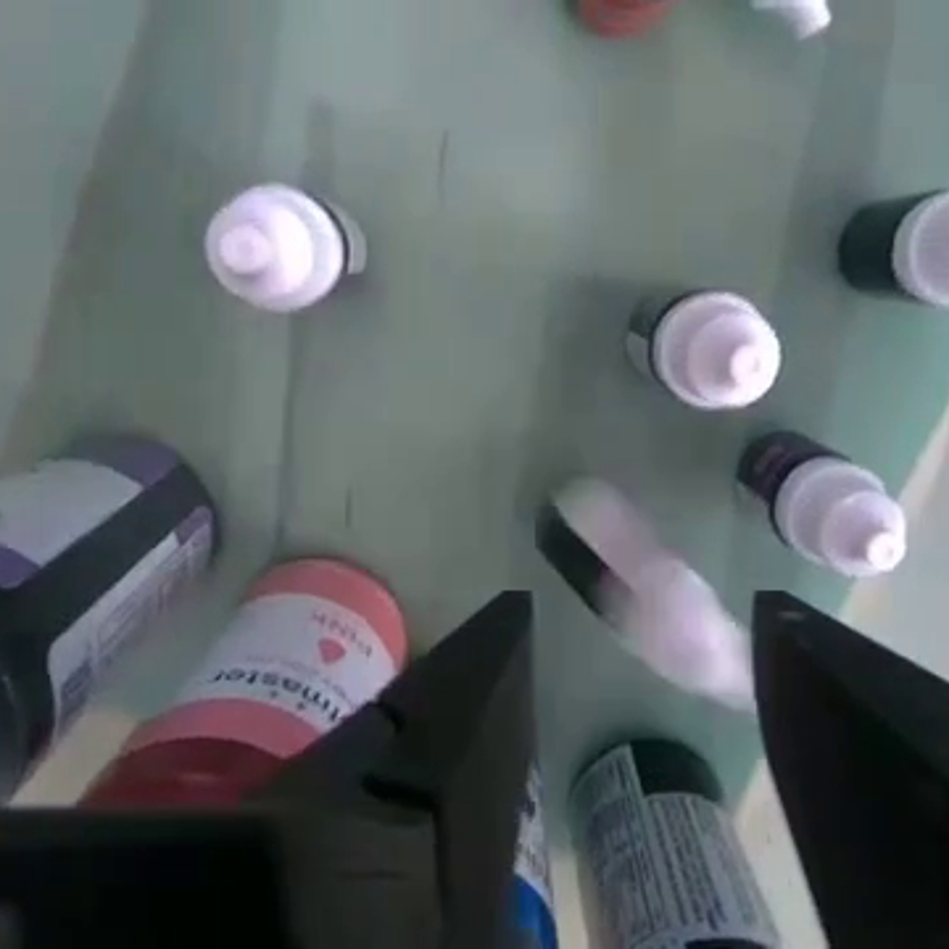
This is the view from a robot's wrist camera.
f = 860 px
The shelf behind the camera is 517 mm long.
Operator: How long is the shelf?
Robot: The shelf is 517 mm long.
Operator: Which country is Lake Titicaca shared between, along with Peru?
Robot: Lake Titicaca is shared between Peru and Bolivia.
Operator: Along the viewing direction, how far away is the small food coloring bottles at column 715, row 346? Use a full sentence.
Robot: The scene depth at the small food coloring bottles at column 715, row 346 is 0.130m.
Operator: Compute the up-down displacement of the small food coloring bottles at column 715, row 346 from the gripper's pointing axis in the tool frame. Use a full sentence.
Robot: In the end effector frame, the vertical misalignment between the approach axis and the small food coloring bottles at column 715, row 346 is 0.029m up.
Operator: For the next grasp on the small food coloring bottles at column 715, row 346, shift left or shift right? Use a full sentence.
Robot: For alignment with the small food coloring bottles at column 715, row 346, the direction of travel is right.
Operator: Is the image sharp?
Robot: No, it is rather soft, and one of the small bottles is smeared by motion blur.
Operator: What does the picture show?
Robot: A dark two-fingered gripper is above a greenish surface with several small white-capped bottles and some larger bottles, including a red one and a purple and black one.
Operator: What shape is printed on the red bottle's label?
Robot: A small red drop or heart-like shape is printed on its white label.
